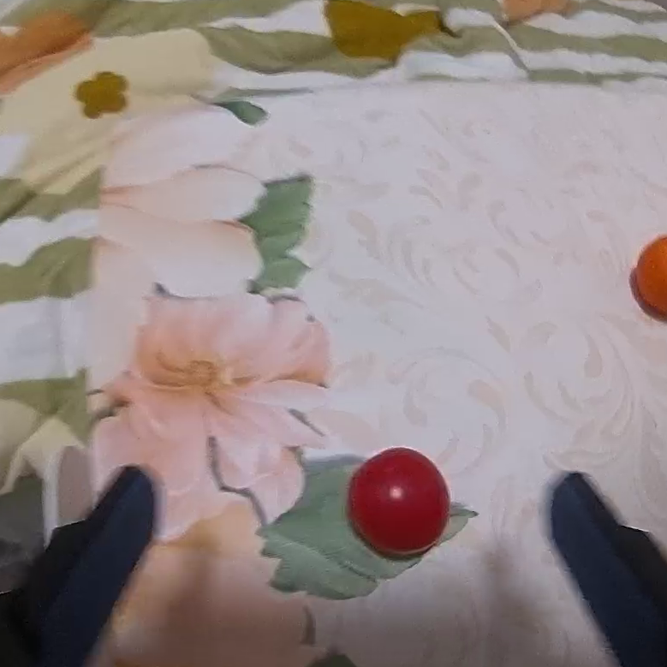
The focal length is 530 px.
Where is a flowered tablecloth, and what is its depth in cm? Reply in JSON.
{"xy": [223, 354], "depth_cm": 19.5}
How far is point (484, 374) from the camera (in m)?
0.198
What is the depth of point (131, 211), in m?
0.227
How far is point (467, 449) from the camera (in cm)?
18.2
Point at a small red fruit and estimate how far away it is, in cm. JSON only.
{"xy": [398, 515], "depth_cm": 14.7}
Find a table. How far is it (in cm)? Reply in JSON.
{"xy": [488, 252], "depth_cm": 22.9}
